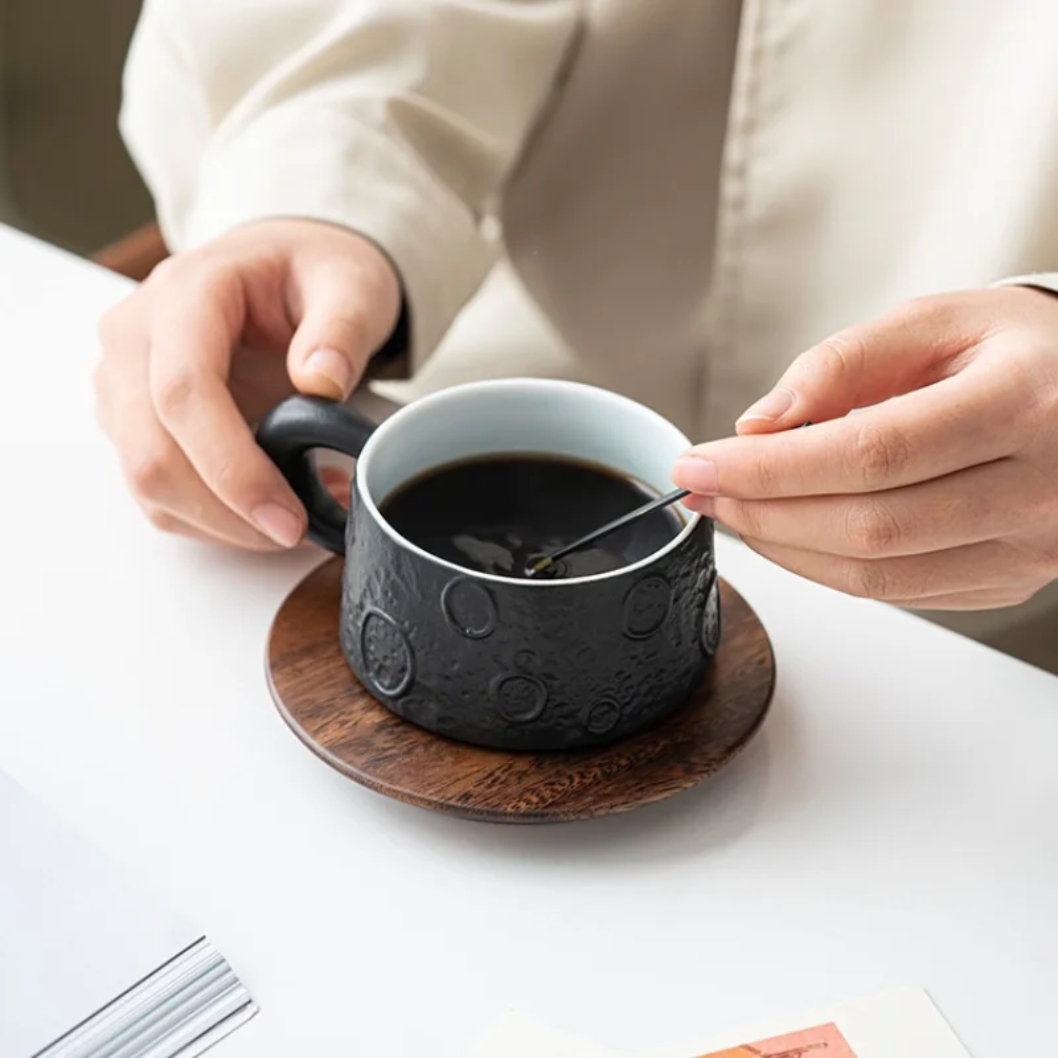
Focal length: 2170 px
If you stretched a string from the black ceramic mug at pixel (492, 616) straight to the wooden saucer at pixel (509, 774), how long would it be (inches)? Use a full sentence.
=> The segment joining the black ceramic mug at pixel (492, 616) and the wooden saucer at pixel (509, 774) has a length of 1.7 in.
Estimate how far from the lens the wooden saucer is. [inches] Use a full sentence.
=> Seen from the camera, the wooden saucer lies at a depth of 21.4 in.
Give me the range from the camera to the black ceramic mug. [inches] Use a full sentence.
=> From where the picture was taken, the black ceramic mug is about 20.8 in away.
